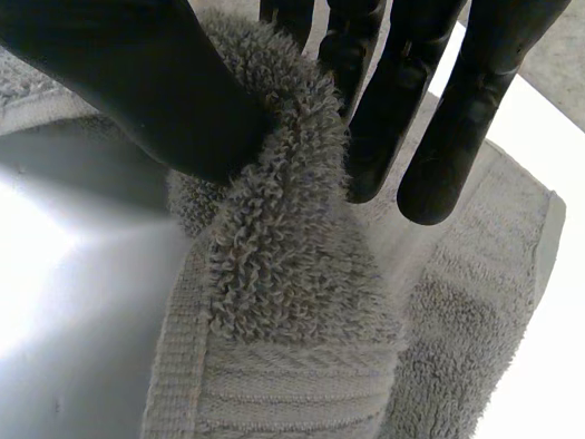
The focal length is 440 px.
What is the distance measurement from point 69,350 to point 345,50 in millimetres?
126

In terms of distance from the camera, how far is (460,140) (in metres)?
0.12

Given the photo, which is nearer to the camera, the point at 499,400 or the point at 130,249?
the point at 130,249

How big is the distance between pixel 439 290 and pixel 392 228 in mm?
40

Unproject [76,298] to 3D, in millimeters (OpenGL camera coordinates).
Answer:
(-71, -26, -144)

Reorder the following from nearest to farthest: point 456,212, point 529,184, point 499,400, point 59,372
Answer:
point 59,372 → point 499,400 → point 456,212 → point 529,184

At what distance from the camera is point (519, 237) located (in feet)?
0.94

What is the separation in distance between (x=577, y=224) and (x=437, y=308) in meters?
0.23

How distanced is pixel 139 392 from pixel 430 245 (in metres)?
0.17

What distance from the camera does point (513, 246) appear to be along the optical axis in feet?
0.91

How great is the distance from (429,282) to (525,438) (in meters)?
0.08

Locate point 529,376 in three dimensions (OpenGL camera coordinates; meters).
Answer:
(0.119, -0.078, -0.219)

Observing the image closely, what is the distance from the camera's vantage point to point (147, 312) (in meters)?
0.15

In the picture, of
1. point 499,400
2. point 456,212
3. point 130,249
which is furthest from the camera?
point 456,212

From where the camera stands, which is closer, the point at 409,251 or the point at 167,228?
the point at 167,228

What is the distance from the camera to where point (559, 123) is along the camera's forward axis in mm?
523

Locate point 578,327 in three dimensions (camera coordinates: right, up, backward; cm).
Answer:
(17.5, -6.6, -26.7)

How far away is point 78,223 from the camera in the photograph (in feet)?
0.52

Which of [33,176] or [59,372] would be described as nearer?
[59,372]

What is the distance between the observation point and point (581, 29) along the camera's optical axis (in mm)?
534

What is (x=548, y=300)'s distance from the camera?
0.880ft

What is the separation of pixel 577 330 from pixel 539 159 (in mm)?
203

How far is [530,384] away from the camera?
0.22 meters
